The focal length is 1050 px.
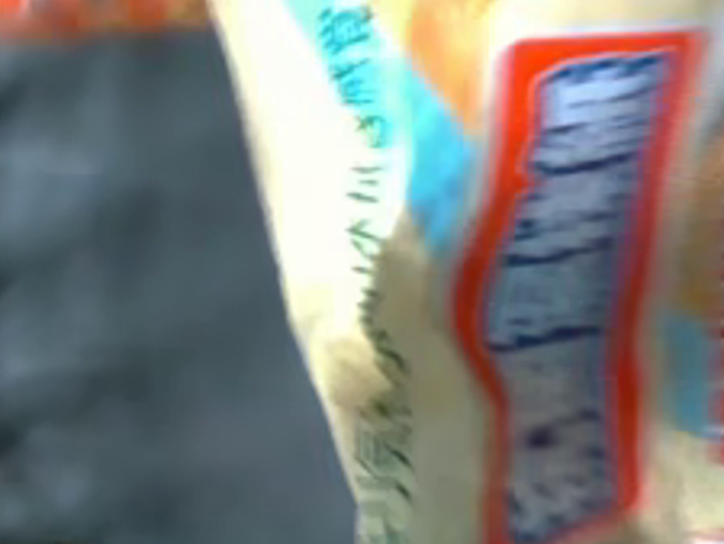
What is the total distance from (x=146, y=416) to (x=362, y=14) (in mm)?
99

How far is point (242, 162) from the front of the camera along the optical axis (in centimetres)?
19.8

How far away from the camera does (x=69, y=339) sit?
20.8 centimetres

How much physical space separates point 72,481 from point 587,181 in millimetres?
119

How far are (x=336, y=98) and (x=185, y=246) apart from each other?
2.42 inches

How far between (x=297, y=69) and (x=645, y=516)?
0.317 ft

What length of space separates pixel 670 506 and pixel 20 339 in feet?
0.408

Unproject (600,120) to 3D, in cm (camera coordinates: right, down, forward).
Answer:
(3.8, -2.4, 16.1)

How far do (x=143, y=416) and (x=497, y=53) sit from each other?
0.104 meters

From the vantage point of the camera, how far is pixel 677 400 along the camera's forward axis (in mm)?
177

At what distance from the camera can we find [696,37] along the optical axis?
162mm

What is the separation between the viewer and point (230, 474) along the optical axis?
0.215 metres

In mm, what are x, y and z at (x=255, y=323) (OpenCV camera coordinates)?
(-19, 10, 207)

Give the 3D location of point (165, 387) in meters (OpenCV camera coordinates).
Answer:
(-0.037, 0.022, 0.211)

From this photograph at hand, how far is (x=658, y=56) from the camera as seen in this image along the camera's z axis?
0.161 metres

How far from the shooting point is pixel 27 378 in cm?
21.1

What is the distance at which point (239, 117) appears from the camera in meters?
0.196

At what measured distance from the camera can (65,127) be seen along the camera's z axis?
197mm
